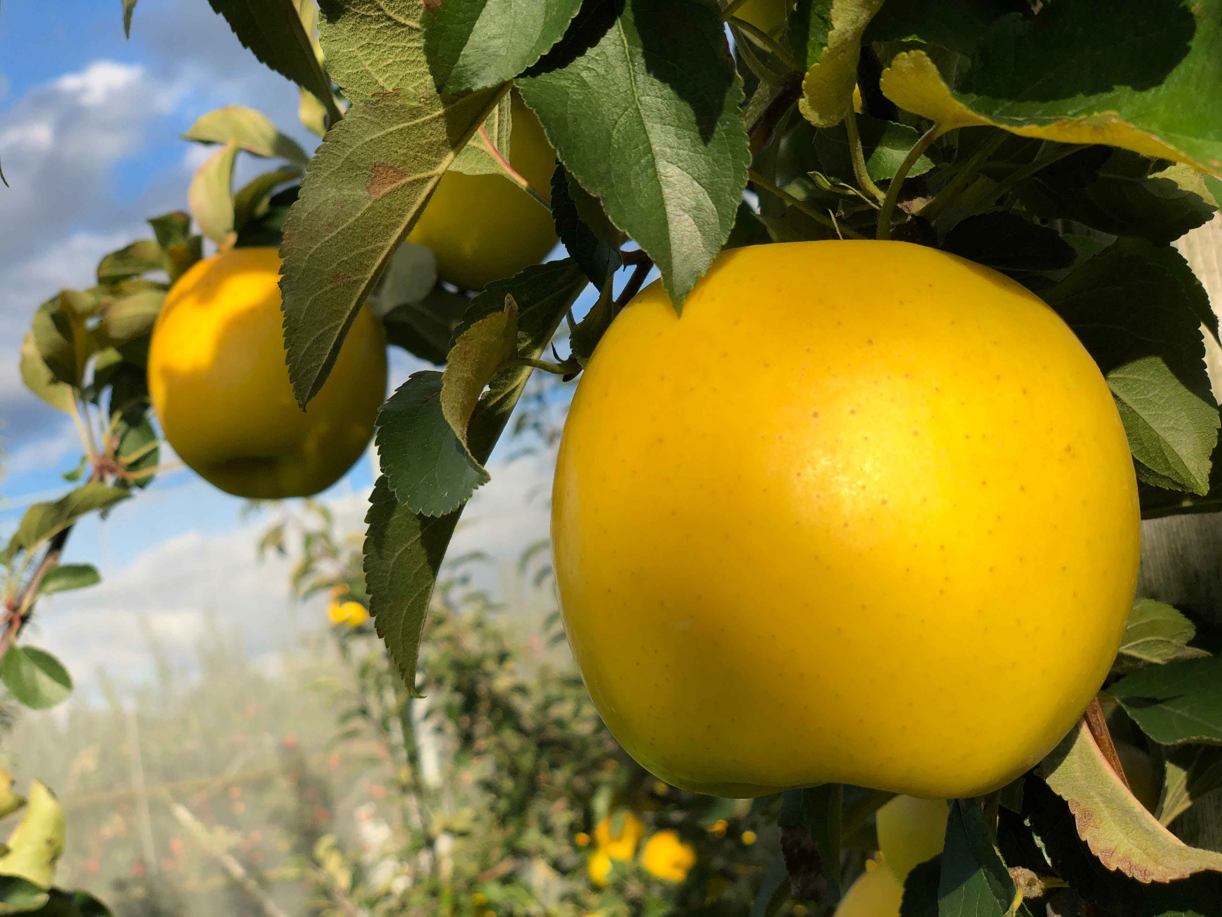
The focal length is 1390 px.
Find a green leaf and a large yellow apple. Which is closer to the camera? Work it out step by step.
Green leaf: pixel (419, 535), depth ≈ 22.9 cm
Large yellow apple: pixel (841, 525), depth ≈ 18.7 cm
Comparison: 18.7 < 22.9
Closer: large yellow apple
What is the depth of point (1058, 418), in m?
0.19
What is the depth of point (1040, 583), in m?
0.19
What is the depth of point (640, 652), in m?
0.20
